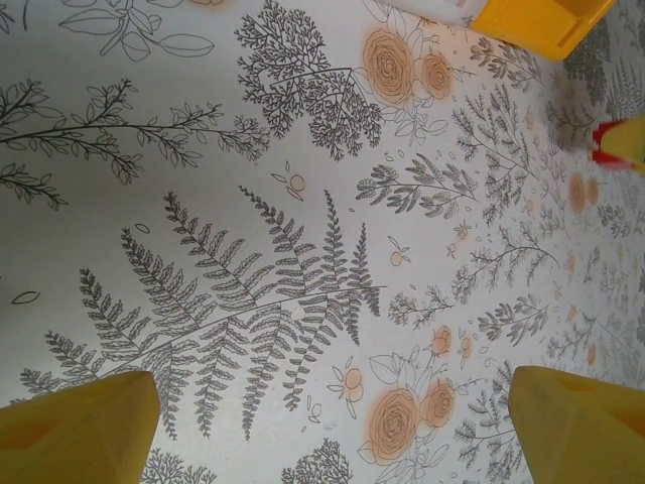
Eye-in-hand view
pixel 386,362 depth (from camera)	21.0cm
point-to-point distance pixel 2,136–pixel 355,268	14.4cm
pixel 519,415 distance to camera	9.0cm
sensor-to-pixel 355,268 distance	19.7cm
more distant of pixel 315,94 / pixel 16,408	pixel 315,94
